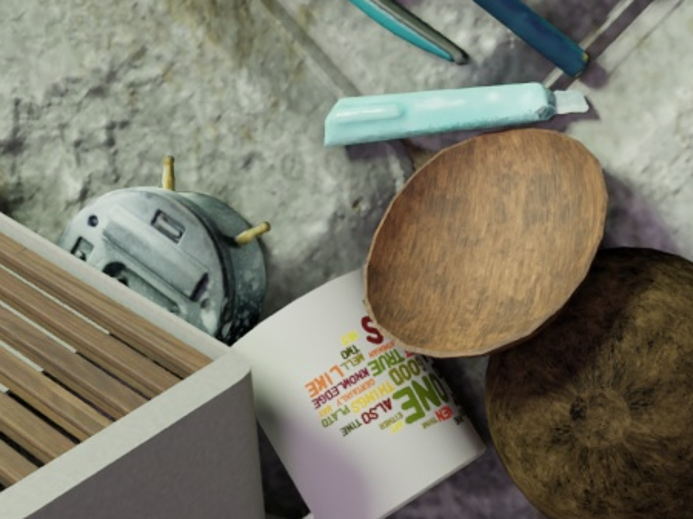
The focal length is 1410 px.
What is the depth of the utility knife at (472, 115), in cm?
60.8
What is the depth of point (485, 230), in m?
0.560
